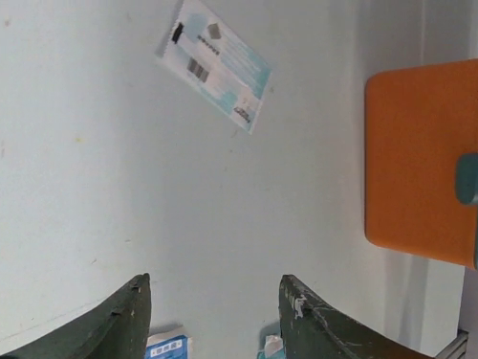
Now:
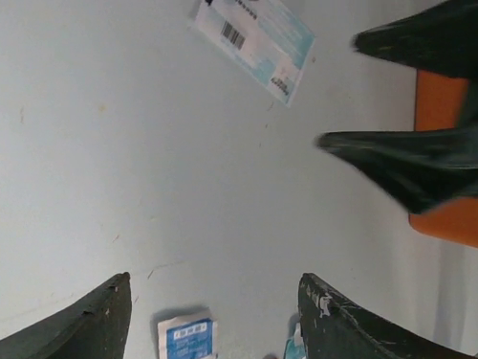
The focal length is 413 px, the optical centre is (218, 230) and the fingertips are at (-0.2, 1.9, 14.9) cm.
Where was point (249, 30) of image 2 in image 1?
[212, 65]
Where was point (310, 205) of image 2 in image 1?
[275, 223]
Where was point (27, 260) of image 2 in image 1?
[7, 287]
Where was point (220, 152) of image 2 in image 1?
[189, 177]
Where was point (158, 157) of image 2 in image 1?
[132, 184]
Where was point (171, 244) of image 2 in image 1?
[146, 265]
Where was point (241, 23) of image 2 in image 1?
[205, 59]
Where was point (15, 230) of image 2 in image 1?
out of view
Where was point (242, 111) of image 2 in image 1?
[208, 139]
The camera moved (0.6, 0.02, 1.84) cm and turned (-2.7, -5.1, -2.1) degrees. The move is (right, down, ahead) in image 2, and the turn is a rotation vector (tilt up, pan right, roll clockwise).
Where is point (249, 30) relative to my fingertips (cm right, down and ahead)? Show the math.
Same point in image 1: (212, 65)
Lens distortion: small
With the camera's turn undone = (212, 65) rotated by (2.7, 5.1, 2.1) degrees = (256, 42)
Parallax in y = 42 − 30 = 12 px
Pixels from centre = 42 − 230 = -188 px
Depth = (focal length × move down − pixels from centre × move ahead) ÷ parallax = (413 × 0.02 − (-188) × 1.84) ÷ 12 = (8.26 − (-345.92)) ÷ 12 = 354.18 ÷ 12 = 29.5 cm
Right of the camera = (x − centre x) × depth ÷ focal length = (249 − 218) × 29.5 ÷ 413 = 2.2 cm
Down from the camera = (y − centre y) × depth ÷ focal length = (30 − 230) × 29.5 ÷ 413 = -14.3 cm
Offset = (right, down, depth) − fingertips = (2.2, -14.3, 29.5) − (-0.2, 1.9, 14.9) = (2.4, -16.2, 14.6) cm
Between the fingers? no
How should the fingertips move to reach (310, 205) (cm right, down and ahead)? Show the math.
Same point in image 1: (275, 223)
Lens distortion: small
With the camera's turn undone = (275, 223) rotated by (2.7, 5.1, 2.1) degrees = (314, 206)
Parallax in x = 314 − 310 = 4 px, too small to triangulate
Depth by eye ≈ 36.8 cm
Right of the camera = (x − centre x) × depth ÷ focal length = (310 − 218) × 36.8 ÷ 413 = 8.2 cm
Down from the camera = (y − centre y) × depth ÷ focal length = (205 − 230) × 36.8 ÷ 413 = -2.2 cm
Offset = (right, down, depth) − fingertips = (8.2, -2.2, 36.8) − (-0.2, 1.9, 14.9) = (8.4, -4.1, 21.9) cm
Between the fingers? no
